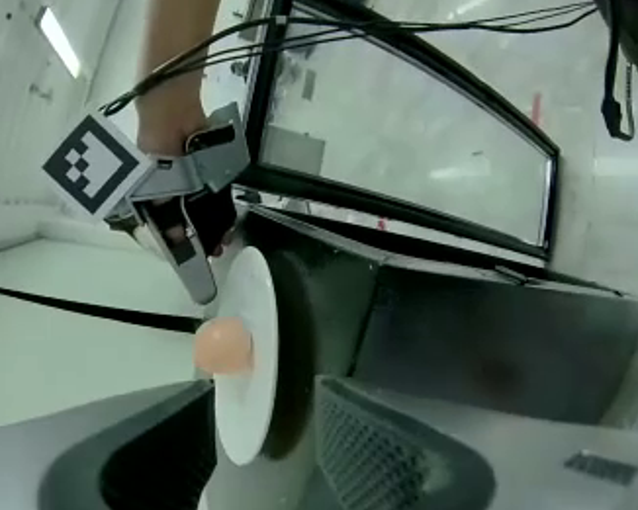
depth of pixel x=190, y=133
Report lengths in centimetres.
Looks like 23.0 centimetres.
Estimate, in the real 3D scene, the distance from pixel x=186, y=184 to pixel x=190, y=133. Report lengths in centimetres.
Roughly 5.2 centimetres.
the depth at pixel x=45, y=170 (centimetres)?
That's 16.2 centimetres.
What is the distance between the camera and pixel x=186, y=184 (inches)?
About 8.5 inches from the camera.
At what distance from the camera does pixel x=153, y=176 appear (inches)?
That's 8.0 inches.
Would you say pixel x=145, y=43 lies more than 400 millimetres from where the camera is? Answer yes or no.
No
